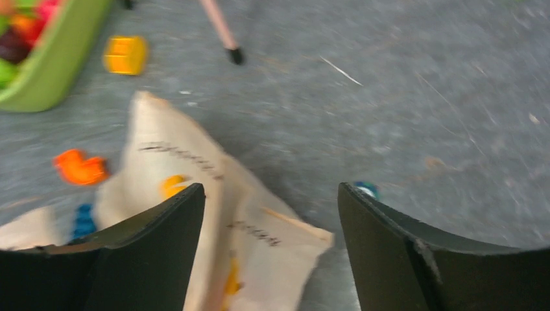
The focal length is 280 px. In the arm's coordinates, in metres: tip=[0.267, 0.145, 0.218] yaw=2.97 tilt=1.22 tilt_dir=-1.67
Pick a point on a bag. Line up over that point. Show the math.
Bag: at (260, 247)
Where the gripper would land: (303, 220)
Offset right in the picture ~ -0.040 m
Offset up in the picture ~ -0.027 m
Picture right, in the arm's axes = (cos(yaw), sin(yaw)) = (cos(2.97), sin(2.97)) = (-0.985, 0.171)
Picture up, in the arm's axes = (-sin(yaw), cos(yaw)) = (-0.171, -0.985)
Move = offset right * picture right + offset up * picture up = -0.040 * (-0.985, 0.171) + (-0.027) * (-0.171, -0.985) = (0.044, 0.020) m
Goal = tip + move = (0.267, 0.145) + (0.044, 0.020) = (0.311, 0.165) m
Length of the move = sqrt(0.044**2 + 0.020**2) = 0.048 m
Lined up already (within 0.02 m)? 0.048 >= 0.02, so no
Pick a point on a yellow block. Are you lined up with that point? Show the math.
Yellow block: at (126, 51)
Where the gripper would land: (303, 220)
Offset right in the picture ~ -0.259 m
Offset up in the picture ~ 0.259 m
Picture right, in the arm's axes = (cos(yaw), sin(yaw)) = (cos(2.97), sin(2.97)) = (-0.985, 0.171)
Picture up, in the arm's axes = (-sin(yaw), cos(yaw)) = (-0.171, -0.985)
Move = offset right * picture right + offset up * picture up = -0.259 * (-0.985, 0.171) + 0.259 * (-0.171, -0.985) = (0.211, -0.299) m
Goal = tip + move = (0.267, 0.145) + (0.211, -0.299) = (0.478, -0.154) m
Length of the move = sqrt(0.211**2 + (-0.299)**2) = 0.366 m
Lined up (within 0.02 m)? 0.366 >= 0.02, so no
